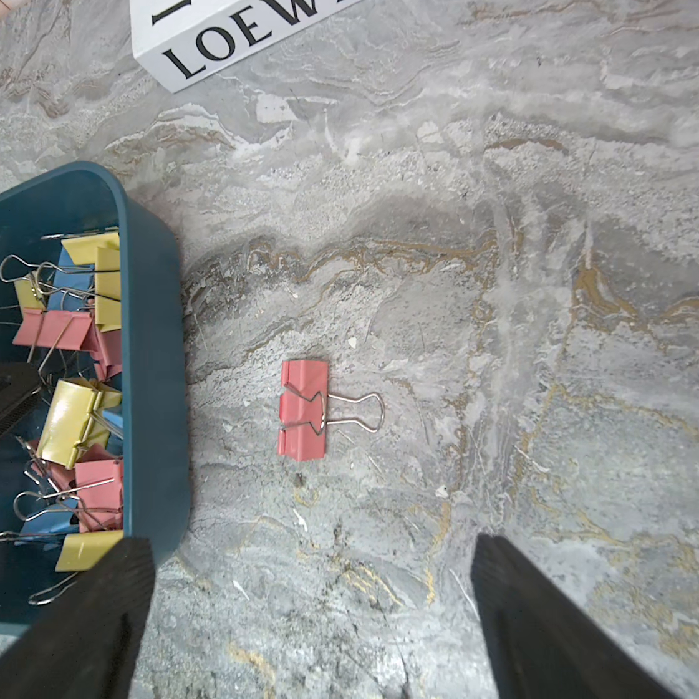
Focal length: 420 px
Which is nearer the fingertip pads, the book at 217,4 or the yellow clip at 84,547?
The yellow clip.

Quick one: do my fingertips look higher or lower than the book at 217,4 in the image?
Lower.

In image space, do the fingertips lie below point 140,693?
No.

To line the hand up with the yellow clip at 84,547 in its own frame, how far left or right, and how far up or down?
5.7 inches to the left, then 5.8 inches down.

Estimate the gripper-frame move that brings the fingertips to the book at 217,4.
2.6 inches to the left, then 5.4 inches up, then 10.3 inches forward.

